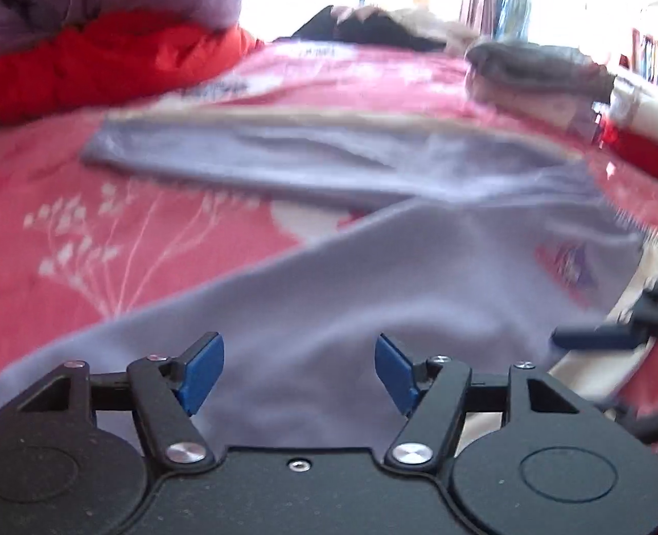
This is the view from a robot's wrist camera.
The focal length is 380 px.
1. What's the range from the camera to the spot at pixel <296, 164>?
Approx. 0.314 metres.
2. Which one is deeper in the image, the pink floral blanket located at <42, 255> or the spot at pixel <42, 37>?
The spot at pixel <42, 37>.
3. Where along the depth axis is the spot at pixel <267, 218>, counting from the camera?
Approx. 0.265 metres.
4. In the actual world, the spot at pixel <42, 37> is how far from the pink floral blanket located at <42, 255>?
Approx. 0.528 metres.
